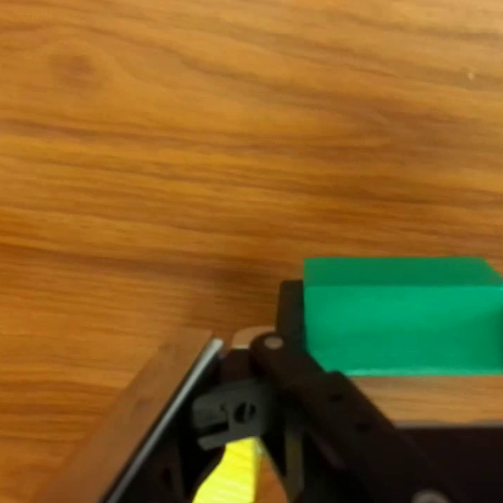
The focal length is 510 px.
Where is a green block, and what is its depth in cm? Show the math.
Location: (406, 325)
Edge pixels: (407, 258), (407, 374)
Apparent size = 374 − 258 = 116 px
True size ≈ 3.6 cm
Depth = focal length × true size / apparent size = 510 × 3.6 / 116 = 15.8 cm
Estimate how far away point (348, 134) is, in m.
0.189
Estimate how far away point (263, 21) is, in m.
0.178
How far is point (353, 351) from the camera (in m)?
0.147
